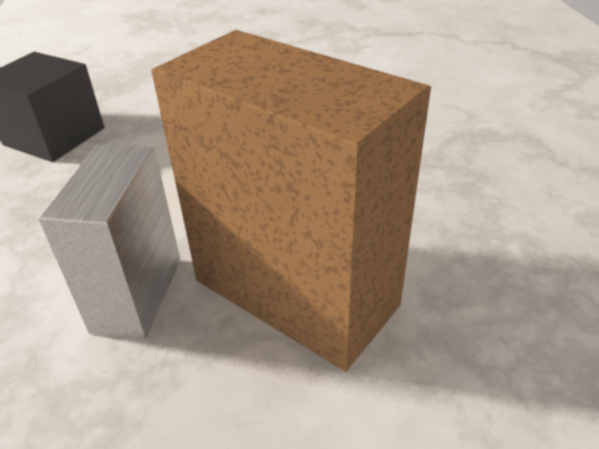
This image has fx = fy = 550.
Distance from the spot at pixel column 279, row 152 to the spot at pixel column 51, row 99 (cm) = 27.2
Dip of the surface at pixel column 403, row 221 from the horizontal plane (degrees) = 90
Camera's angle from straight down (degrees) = 49
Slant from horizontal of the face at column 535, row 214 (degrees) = 0
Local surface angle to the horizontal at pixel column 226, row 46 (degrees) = 0
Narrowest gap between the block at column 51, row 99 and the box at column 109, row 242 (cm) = 13.8
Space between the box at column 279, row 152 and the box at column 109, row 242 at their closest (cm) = 1.5
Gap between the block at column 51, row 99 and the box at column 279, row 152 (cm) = 18.4
